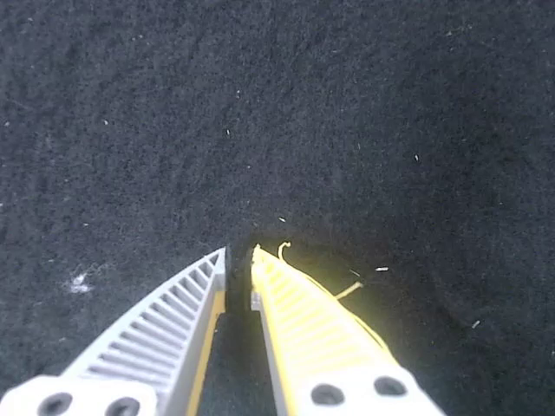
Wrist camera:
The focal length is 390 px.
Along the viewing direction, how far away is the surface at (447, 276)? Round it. Approx. 14 centimeters
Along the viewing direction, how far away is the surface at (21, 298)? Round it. Approx. 13 centimeters
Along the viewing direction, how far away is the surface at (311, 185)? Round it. Approx. 14 centimeters
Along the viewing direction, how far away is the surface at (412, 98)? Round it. Approx. 14 centimeters
